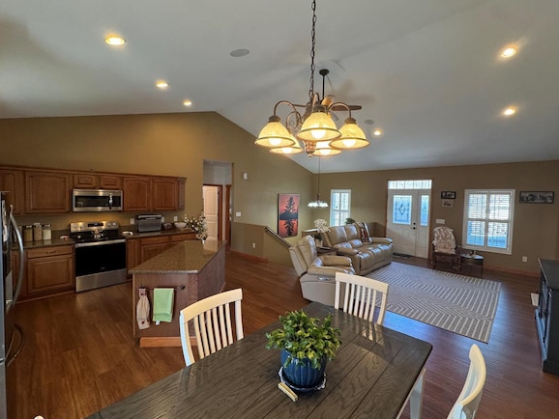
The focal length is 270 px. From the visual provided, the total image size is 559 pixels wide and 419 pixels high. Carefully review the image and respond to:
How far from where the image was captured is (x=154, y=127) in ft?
18.8

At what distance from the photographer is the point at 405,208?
7910 millimetres

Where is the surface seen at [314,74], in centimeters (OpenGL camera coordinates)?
(57, 215, -421)

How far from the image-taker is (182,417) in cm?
108

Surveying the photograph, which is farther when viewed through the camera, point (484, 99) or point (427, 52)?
point (484, 99)

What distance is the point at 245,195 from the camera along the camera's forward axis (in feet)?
25.2

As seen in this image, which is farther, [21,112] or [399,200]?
[399,200]

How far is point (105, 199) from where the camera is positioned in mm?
4894

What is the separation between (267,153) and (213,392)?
737 cm

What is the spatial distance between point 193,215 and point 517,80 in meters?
6.58

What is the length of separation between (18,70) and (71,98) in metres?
1.13

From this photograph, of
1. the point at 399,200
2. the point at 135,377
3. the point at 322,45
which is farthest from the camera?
the point at 399,200

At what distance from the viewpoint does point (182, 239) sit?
5.68 m

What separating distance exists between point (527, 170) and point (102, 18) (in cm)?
823

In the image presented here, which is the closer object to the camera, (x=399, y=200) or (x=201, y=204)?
(x=201, y=204)

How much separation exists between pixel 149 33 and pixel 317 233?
16.0 feet

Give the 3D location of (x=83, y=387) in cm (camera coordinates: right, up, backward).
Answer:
(-165, -150, -231)

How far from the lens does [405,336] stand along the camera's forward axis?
1696mm

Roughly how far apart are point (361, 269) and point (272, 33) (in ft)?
15.1

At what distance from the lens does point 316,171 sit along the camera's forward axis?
31.9 feet

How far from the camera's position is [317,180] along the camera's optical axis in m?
9.94

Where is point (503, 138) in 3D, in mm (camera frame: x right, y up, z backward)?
(4633, 1470, -5349)

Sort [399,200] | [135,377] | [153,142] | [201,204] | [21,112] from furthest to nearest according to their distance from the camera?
[399,200] > [201,204] > [153,142] > [21,112] > [135,377]
